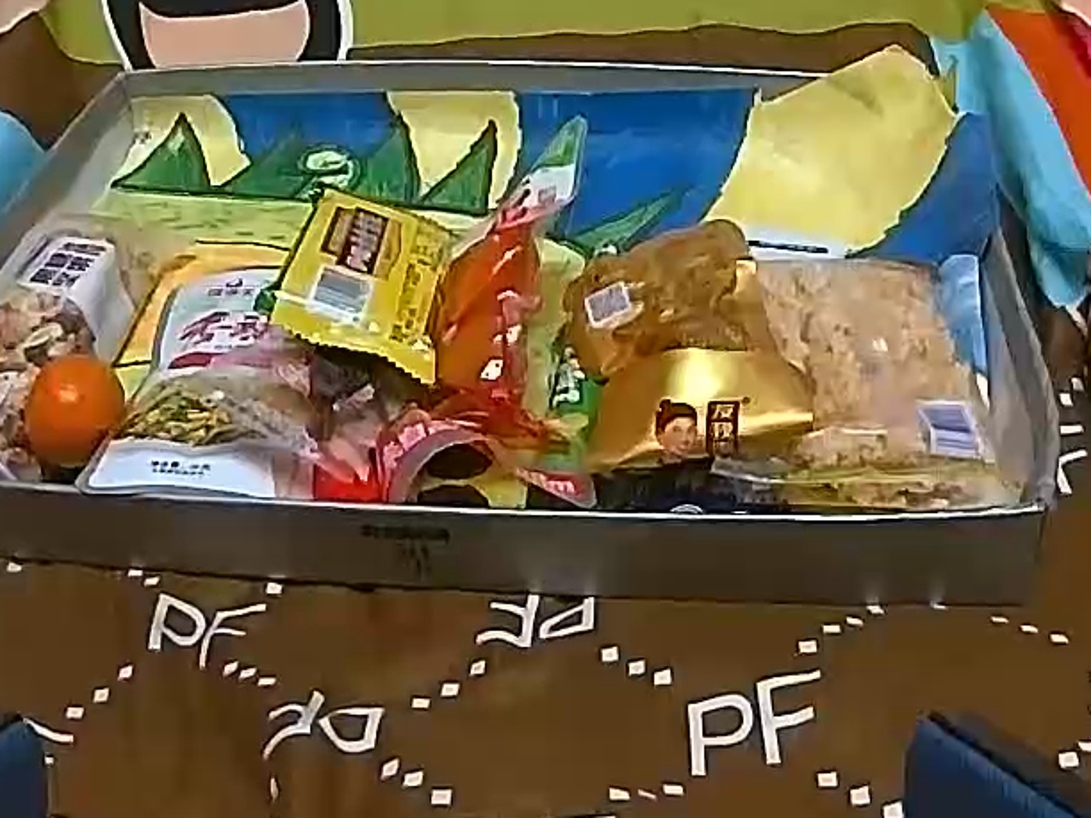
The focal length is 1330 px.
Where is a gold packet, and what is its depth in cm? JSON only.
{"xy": [672, 405], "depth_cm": 35.7}
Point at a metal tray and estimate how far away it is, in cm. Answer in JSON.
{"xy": [564, 551], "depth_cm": 34.4}
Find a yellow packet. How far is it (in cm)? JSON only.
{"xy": [355, 286], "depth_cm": 40.9}
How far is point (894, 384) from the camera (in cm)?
37.1
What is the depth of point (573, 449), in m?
0.372
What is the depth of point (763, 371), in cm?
35.4
